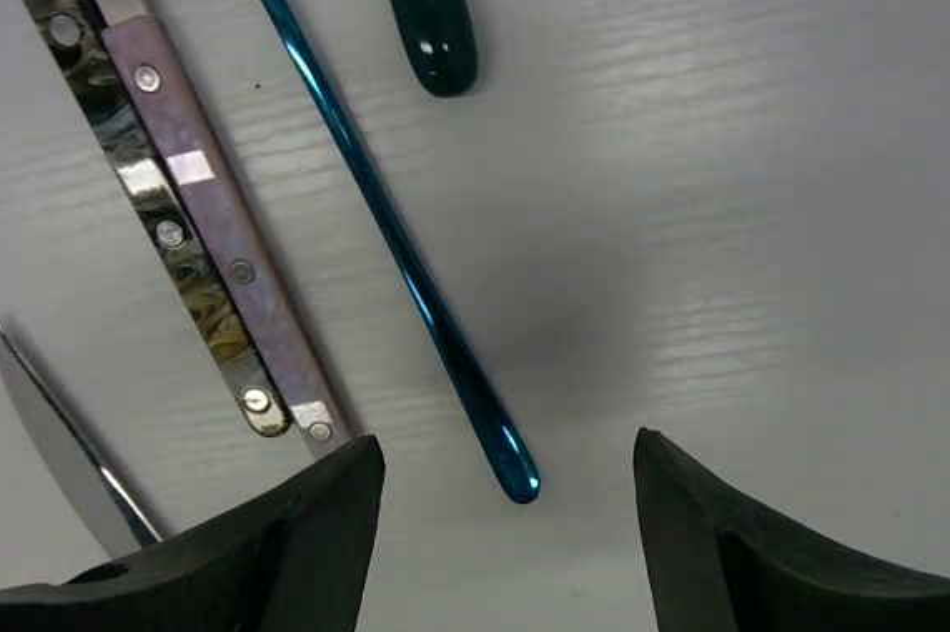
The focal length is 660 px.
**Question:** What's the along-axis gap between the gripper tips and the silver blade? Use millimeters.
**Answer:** 20 millimetres

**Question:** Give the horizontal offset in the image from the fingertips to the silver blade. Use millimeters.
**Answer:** 129 millimetres left

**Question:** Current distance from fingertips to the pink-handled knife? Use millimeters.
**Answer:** 93 millimetres

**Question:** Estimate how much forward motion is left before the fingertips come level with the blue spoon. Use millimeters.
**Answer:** 47 millimetres

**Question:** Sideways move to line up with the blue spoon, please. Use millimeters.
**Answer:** 26 millimetres left

